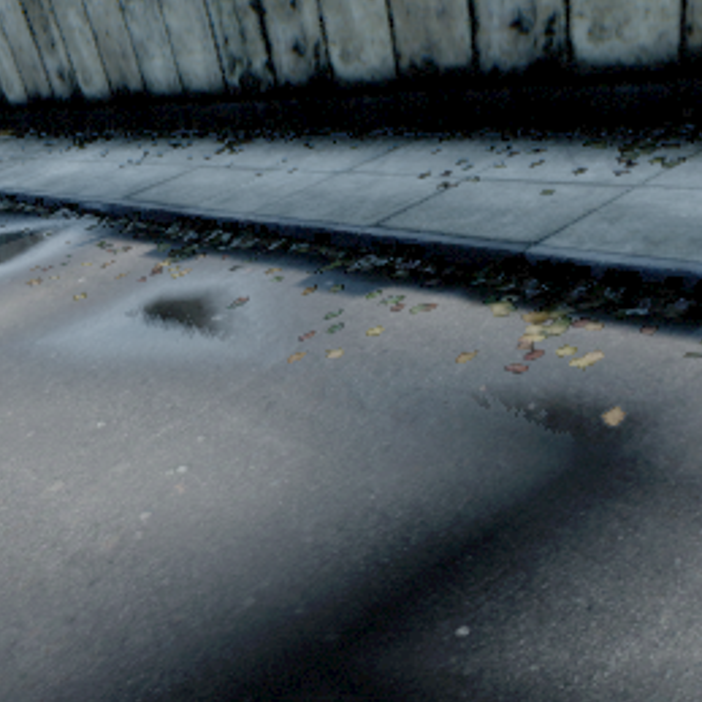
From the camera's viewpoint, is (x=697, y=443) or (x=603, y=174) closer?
(x=697, y=443)

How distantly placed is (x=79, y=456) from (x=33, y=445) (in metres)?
0.52

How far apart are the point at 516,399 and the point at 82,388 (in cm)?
346

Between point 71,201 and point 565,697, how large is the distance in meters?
11.2

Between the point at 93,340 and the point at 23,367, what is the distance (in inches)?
25.6

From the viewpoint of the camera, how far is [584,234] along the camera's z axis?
6.99 metres

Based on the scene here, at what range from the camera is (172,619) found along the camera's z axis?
3939 millimetres

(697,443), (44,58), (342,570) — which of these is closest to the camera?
(342,570)

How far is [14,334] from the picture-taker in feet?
27.6

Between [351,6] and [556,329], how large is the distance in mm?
6953

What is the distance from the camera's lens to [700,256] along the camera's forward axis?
6.13 metres

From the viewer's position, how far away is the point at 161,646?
3.77 metres

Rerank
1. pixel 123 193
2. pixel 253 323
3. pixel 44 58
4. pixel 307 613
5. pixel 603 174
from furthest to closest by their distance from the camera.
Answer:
pixel 44 58
pixel 123 193
pixel 603 174
pixel 253 323
pixel 307 613

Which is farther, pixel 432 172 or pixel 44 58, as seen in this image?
pixel 44 58

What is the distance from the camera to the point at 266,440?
542 centimetres

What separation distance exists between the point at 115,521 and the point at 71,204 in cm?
874

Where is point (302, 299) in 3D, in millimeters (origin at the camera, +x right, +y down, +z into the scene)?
(-421, -369, 7621)

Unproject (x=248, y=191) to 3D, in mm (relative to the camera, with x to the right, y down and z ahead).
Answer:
(-1209, -1727, 10731)

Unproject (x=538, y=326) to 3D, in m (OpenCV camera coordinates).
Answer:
(1.26, -0.11, 6.14)

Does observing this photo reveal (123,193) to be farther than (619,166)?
Yes

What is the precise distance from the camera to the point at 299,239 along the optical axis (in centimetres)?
900

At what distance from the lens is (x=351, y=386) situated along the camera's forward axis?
5.89m

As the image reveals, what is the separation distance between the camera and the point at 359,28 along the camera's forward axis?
460 inches
